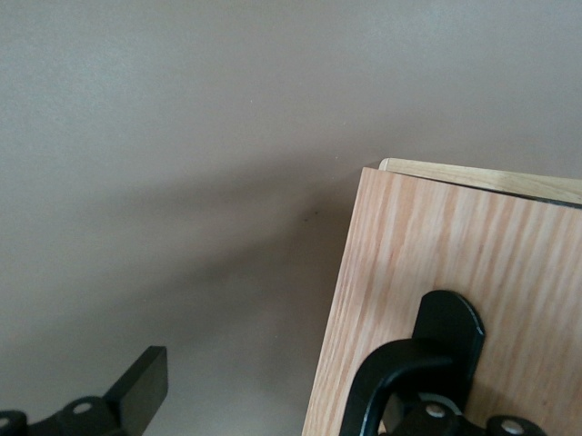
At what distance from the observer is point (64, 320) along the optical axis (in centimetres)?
31.2

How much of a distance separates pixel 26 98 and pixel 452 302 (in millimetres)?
318

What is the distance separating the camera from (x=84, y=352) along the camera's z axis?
325mm

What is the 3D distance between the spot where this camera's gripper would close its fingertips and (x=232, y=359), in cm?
24.8

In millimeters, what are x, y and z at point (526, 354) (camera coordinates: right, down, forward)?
(81, 46, 122)

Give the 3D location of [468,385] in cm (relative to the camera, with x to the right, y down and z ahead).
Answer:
(6.8, 6.3, 13.6)

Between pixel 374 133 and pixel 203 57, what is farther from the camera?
pixel 374 133

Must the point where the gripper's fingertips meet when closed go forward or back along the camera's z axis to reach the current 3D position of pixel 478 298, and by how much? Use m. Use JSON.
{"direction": "back", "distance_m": 0.022}

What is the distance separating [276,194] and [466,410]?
255 millimetres

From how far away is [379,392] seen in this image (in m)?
0.132

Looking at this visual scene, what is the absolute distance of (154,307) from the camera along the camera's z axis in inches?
13.36

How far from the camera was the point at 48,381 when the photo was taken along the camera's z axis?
31.9 centimetres

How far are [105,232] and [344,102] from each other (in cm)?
25.8

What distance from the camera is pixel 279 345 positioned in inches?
15.85

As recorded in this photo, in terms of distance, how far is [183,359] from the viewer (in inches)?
14.31

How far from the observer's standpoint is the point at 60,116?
0.899 feet

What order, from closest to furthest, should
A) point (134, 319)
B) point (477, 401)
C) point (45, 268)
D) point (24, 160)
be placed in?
point (477, 401), point (24, 160), point (45, 268), point (134, 319)

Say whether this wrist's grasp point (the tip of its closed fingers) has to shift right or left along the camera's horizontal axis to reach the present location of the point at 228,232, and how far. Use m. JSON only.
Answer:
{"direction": "left", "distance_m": 0.052}

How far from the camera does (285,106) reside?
336 mm

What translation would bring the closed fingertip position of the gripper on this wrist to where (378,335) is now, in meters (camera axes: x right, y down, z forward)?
(0.059, 0.009, 0.029)

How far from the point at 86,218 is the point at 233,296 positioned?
155 mm

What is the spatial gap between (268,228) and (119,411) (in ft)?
0.850

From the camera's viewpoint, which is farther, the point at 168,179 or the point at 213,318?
the point at 213,318

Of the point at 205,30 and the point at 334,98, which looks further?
the point at 334,98

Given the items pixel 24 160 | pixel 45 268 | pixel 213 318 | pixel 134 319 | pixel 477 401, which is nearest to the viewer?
pixel 477 401

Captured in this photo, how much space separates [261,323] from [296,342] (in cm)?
5.4

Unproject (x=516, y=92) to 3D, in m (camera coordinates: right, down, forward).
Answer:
(0.279, -0.164, 0.438)
